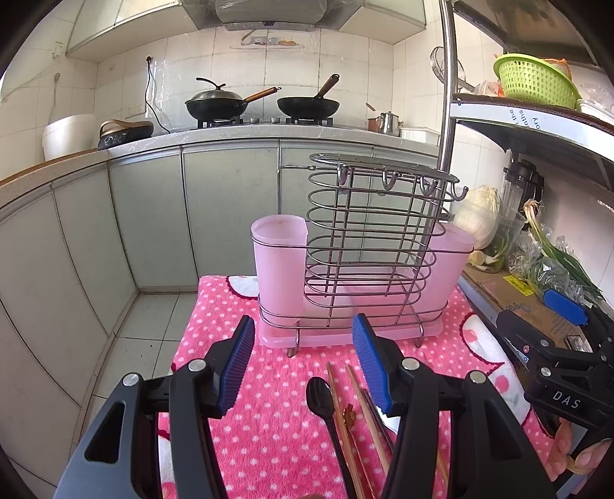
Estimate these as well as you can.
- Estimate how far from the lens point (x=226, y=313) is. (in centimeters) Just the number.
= 34.9
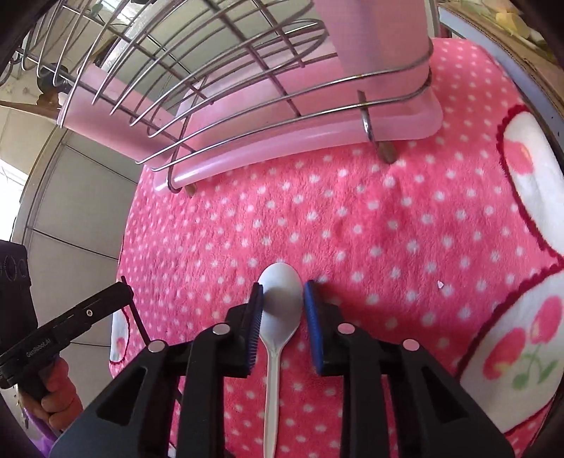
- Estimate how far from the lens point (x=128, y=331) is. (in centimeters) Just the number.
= 21.2
